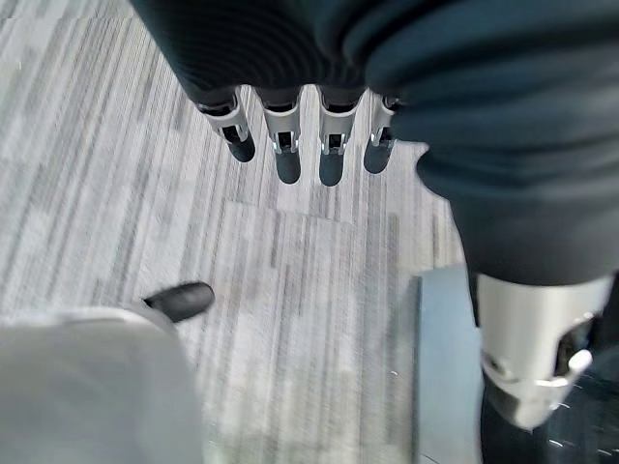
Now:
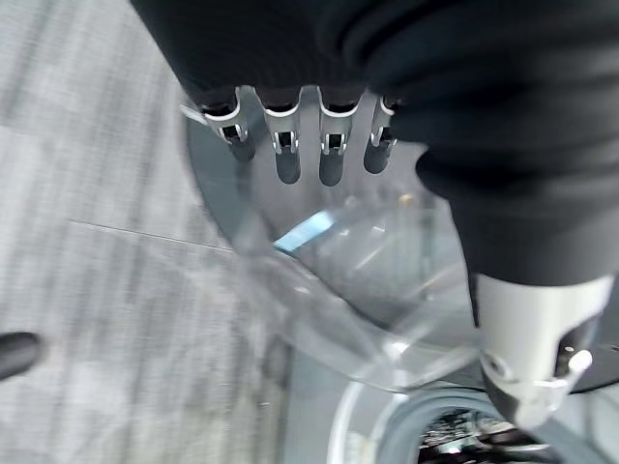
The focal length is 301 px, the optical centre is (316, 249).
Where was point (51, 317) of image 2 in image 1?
[218, 275]
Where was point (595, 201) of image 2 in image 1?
on the gripper
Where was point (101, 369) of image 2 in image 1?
[254, 321]
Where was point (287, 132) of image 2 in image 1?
on the gripper
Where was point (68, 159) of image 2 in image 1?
[222, 152]
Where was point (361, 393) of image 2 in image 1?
hidden
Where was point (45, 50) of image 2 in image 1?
hidden
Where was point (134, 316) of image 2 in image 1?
[276, 278]
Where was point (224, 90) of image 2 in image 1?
on the gripper
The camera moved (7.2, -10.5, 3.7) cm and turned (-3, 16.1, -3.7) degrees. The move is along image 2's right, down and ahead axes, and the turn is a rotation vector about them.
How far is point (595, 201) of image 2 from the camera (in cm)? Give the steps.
Same point in image 1: it moves with the camera, so can't triangulate
Depth by eye ≈ 4.9 cm
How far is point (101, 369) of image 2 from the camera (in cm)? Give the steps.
Same point in image 1: (254, 321)
Lens distortion: small
Without the rotation = (254, 321) rotated by (3, -16.1, 3.7) degrees = (154, 304)
Shift in y = 304 - 369 = -65 px
Pixels from centre = 304 - 249 = 55 px
Depth = (focal length * move down - pixels from centre * move ahead) / shift = (301 * (-10.5) - 55 * 3.7) / (-65) = (-3160.5 - 203.5) / (-65) = -3364 / (-65) = 51.8 cm
